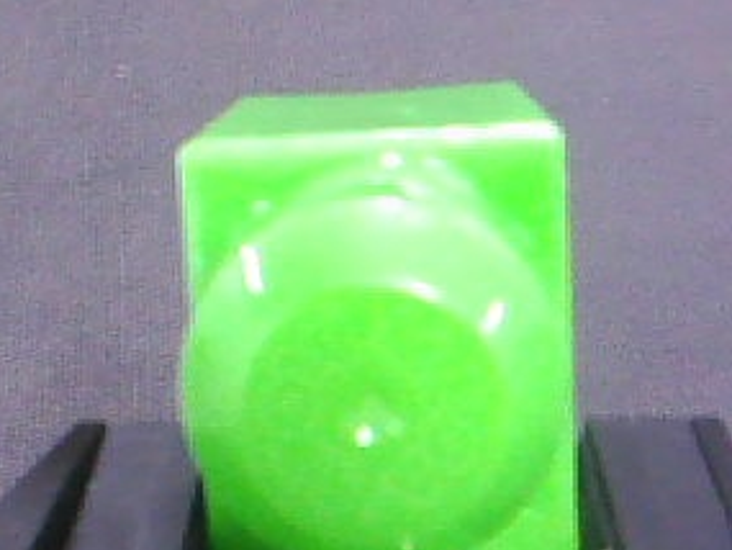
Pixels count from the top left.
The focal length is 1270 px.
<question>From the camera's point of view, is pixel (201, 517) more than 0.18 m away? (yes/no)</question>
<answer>no</answer>
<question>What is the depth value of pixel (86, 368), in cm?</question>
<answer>Relative to the camera, pixel (86, 368) sits at a depth of 49.7 cm.</answer>
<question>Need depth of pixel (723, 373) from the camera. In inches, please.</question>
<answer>In this image, the depth of pixel (723, 373) is roughly 19.3 in.</answer>
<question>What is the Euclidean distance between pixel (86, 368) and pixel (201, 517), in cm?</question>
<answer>The distance of pixel (86, 368) from pixel (201, 517) is about 40.3 cm.</answer>
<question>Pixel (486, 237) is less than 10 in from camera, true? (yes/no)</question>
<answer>yes</answer>
